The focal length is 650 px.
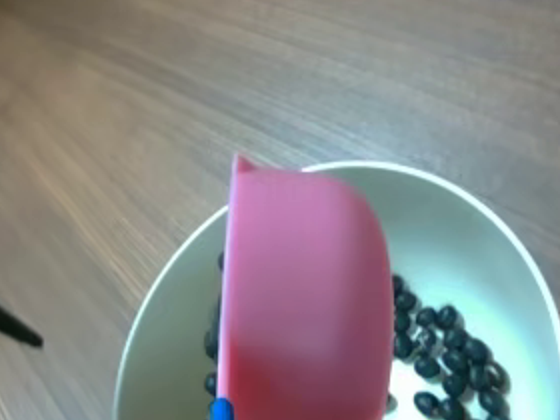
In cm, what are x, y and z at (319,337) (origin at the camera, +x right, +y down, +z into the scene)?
(0.7, 2.5, 12.8)

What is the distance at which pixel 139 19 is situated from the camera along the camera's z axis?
581 mm

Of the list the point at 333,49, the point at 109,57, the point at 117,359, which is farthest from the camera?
the point at 109,57

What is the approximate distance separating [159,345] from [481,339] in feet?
0.43

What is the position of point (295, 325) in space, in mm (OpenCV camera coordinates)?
(3, 23, 128)

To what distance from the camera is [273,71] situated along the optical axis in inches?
18.12

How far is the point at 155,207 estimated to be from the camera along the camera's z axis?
453mm

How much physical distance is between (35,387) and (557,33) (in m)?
0.39

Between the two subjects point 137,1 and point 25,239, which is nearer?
point 25,239

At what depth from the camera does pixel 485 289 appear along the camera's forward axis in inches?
9.88

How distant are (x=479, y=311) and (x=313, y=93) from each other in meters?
0.21

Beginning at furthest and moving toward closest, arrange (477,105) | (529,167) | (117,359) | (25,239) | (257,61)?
(25,239) → (257,61) → (117,359) → (477,105) → (529,167)

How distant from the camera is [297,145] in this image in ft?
1.36

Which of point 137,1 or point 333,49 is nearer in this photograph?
point 333,49

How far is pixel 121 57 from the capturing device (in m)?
0.57

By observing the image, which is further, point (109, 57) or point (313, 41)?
point (109, 57)

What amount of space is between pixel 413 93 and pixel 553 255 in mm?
131

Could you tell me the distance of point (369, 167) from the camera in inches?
9.81

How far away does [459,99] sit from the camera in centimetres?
37.1

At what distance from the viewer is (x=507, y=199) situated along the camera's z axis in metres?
0.33

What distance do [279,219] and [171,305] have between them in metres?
0.15

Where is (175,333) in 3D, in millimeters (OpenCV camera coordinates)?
(-46, 54, 281)

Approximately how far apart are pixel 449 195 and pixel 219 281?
0.11 meters
